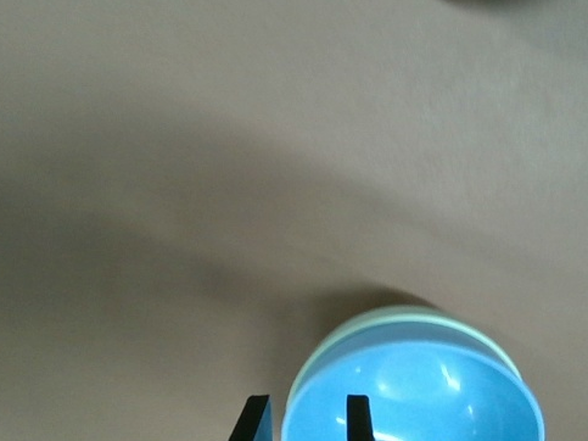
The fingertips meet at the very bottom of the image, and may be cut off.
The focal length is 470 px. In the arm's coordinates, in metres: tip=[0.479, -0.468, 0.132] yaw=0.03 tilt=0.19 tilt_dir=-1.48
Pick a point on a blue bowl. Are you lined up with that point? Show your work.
Blue bowl: at (415, 416)
Going straight down, the gripper lands at: (319, 284)
Gap right in the image ≈ 0.060 m
Gap up in the image ≈ -0.083 m
Image right, in the arm's axes = (cos(yaw), sin(yaw)) = (cos(0.03), sin(0.03)) = (1.000, 0.030)
Image up, in the arm's axes = (-sin(yaw), cos(yaw)) = (-0.030, 1.000)
Move = gap right × image right + gap up × image up = 0.060 × (1.000, 0.030) + (-0.083) × (-0.030, 1.000) = (0.062, -0.081) m
New position = tip + move = (0.479, -0.468) + (0.062, -0.081) = (0.541, -0.549) m
Distance to move = √(0.062² + (-0.081)²) = 0.102 m
Lined up (within 0.02 m)? 0.102 ≥ 0.02, so no
